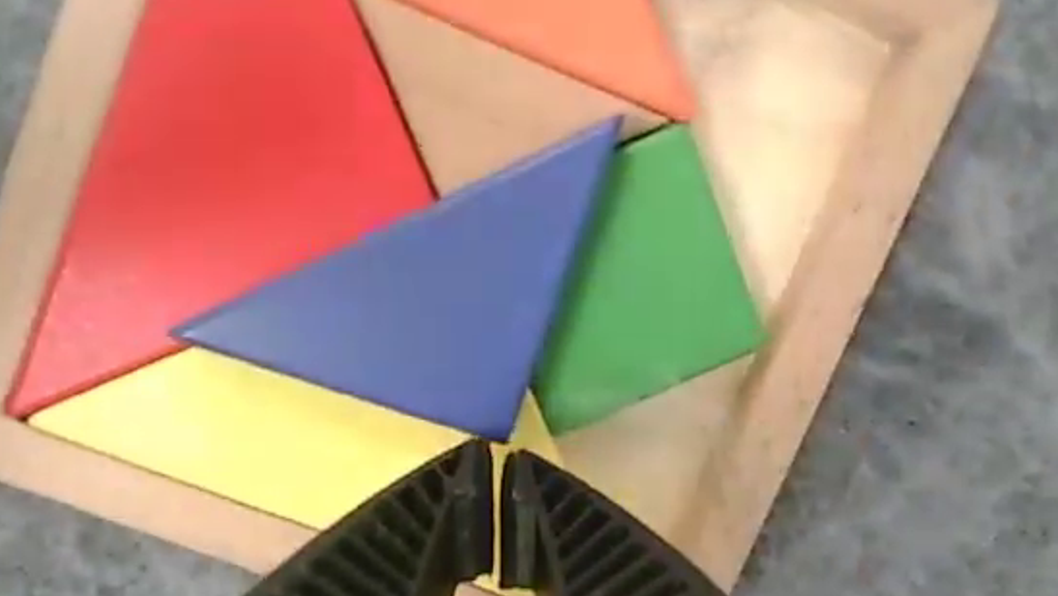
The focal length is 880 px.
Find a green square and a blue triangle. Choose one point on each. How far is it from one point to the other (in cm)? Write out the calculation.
Green square: at (648, 283), depth ≈ 13.2 cm
Blue triangle: at (430, 295), depth ≈ 12.8 cm
Offset in the image plane ≈ 3.2 cm
Depth offset = 13.2 − 12.8 = 0.4 cm
Distance = √(offset in the image plane² + depth offset²) = √(3.2² + 0.4²) = 3.2 cm
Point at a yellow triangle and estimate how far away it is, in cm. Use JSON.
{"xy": [254, 440], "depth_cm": 13.7}
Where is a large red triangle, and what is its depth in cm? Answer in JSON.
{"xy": [215, 159], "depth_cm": 13.0}
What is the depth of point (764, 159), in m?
0.139
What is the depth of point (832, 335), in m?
0.136
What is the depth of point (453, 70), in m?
0.130
